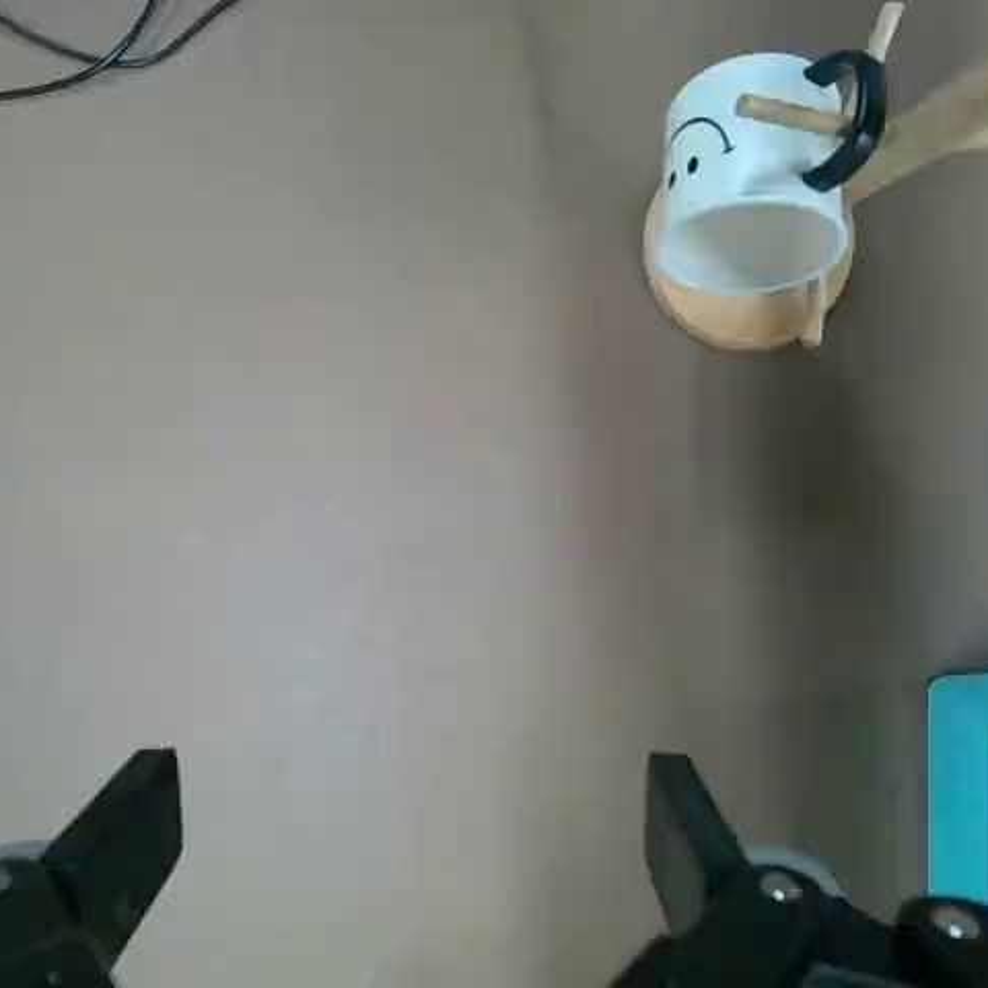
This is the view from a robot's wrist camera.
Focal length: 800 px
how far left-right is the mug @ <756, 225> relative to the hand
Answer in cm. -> 14.9 centimeters right, more or less.
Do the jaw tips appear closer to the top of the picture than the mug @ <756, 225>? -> No.
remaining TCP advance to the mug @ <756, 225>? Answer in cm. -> Roughly 25.7 centimeters.
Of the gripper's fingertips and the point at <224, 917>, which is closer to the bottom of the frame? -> The point at <224, 917> is closer to the bottom edge than the gripper's fingertips.
